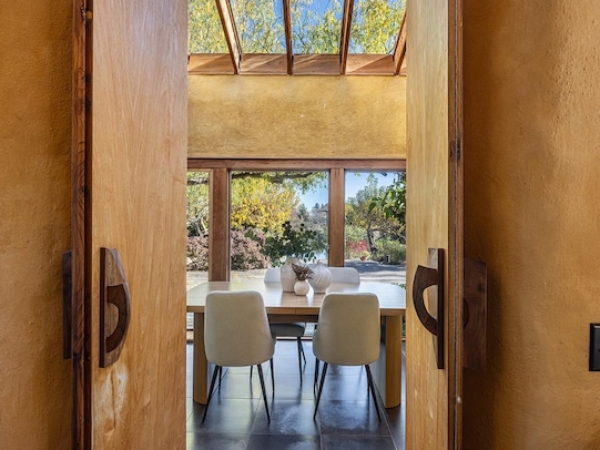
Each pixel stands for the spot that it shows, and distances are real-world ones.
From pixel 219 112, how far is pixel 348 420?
11.7 feet

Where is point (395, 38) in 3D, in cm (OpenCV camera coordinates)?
(105, -205, 426)

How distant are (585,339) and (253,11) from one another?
4.16 metres

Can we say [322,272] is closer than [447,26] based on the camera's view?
No

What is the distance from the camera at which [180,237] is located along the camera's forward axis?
131cm

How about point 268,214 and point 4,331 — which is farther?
point 268,214

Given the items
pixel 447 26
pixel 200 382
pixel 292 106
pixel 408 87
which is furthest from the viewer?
pixel 292 106

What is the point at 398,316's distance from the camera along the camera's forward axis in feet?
9.12

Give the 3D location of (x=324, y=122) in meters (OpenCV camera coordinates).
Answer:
(0.29, -1.22, 4.60)

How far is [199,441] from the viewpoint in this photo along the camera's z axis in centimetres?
241

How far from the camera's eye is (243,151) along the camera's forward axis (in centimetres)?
461

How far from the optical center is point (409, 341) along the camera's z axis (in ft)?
4.21

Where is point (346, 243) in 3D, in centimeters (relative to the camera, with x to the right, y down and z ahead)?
(56, 22, 466)

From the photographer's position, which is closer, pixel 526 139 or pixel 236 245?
pixel 526 139

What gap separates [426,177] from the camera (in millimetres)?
1049

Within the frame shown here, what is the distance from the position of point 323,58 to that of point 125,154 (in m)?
4.07

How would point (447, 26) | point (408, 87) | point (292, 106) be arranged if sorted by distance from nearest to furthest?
point (447, 26)
point (408, 87)
point (292, 106)

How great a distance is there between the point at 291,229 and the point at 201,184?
47.9 inches

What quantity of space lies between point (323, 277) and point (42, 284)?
2488 mm

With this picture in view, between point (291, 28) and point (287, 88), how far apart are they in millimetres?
686

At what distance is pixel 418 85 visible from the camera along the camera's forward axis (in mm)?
1135

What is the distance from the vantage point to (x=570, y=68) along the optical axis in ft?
3.11

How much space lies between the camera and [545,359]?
95 centimetres
